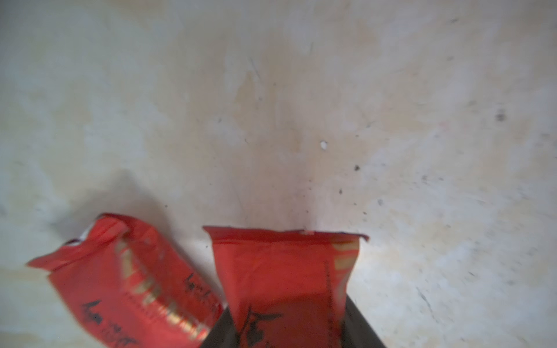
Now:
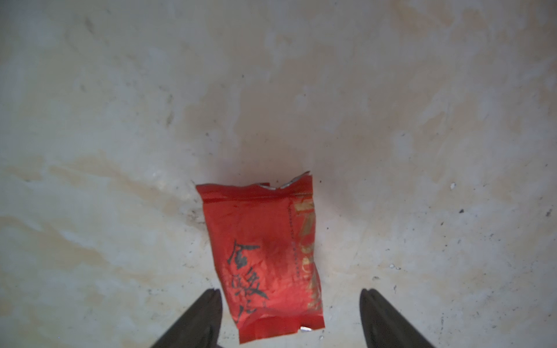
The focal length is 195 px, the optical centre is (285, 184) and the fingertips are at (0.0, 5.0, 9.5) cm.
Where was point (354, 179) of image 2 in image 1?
[199, 187]
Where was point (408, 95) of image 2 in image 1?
[194, 76]
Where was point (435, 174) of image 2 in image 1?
[292, 142]
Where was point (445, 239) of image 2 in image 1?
[358, 207]
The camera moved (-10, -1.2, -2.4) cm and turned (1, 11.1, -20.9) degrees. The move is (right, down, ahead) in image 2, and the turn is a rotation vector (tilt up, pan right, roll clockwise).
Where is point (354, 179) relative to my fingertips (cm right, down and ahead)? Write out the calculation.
In image 1: (199, 187)
Lens distortion: small
With the camera's turn undone = (199, 187) rotated by (-1, -11.1, 20.9) degrees = (155, 149)
Shift in x = 155 - 354 = -199 px
Pixels from centre = 155 - 285 = -130 px
Depth = (focal length * move right - pixels from centre * move ahead) / shift = (195 * (-10) - (-130) * (-2.4)) / (-199) = (-1950 - 312) / (-199) = -2262 / (-199) = 11.4 cm
Right of the camera = (x - centre x) * depth / focal length = (354 - 285) * 11.4 / 195 = 4.0 cm
Down from the camera = (y - centre y) * depth / focal length = (179 - 184) * 11.4 / 195 = -0.3 cm
Offset = (right, down, depth) - fingertips = (4.0, -0.3, 11.4) - (0.0, 5.0, 9.5) = (4.0, -5.3, 1.9) cm
Between the fingers? no
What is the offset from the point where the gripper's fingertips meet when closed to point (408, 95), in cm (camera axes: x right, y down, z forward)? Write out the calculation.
In image 1: (194, 76)
Lens distortion: small
With the camera's turn undone = (194, 76) rotated by (-1, -11.1, 20.9) degrees = (196, 36)
Shift in x = 196 - 408 = -212 px
Pixels from centre = 196 - 285 = -89 px
Depth = (focal length * move right - pixels from centre * move ahead) / shift = (195 * (-10) - (-89) * (-2.4)) / (-212) = (-1950 - 213.6) / (-212) = -2163.6 / (-212) = 10.2 cm
Right of the camera ≈ 6.4 cm
Down from the camera ≈ -4.4 cm
Offset = (right, down, depth) - fingertips = (6.4, -4.4, 10.2) - (0.0, 5.0, 9.5) = (6.4, -9.4, 0.7) cm
Between the fingers? no
